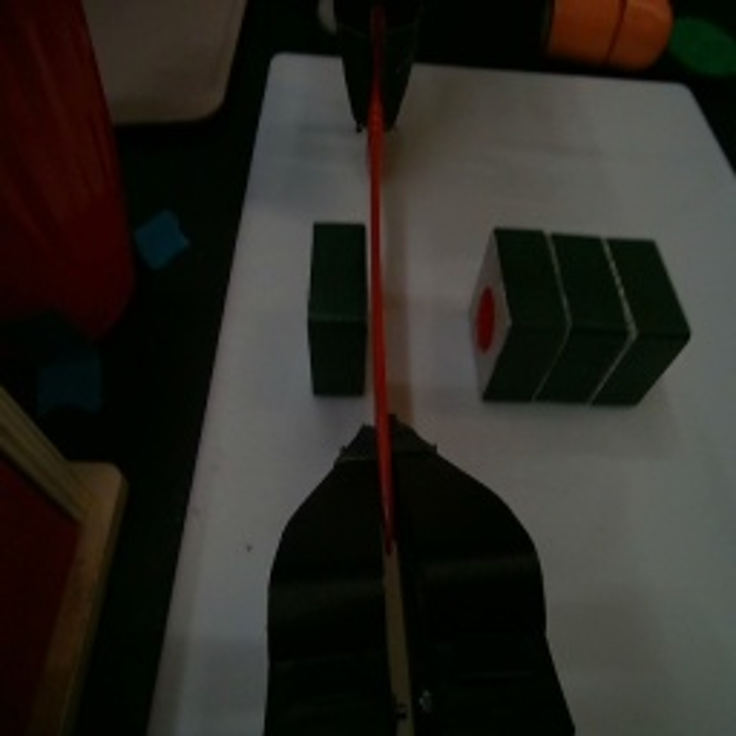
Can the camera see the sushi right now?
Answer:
Yes
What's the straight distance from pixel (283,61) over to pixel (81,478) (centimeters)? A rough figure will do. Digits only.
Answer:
23
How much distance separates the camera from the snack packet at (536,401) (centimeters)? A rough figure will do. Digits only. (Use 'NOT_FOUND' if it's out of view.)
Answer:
NOT_FOUND
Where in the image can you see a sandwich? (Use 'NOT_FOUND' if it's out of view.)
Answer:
NOT_FOUND
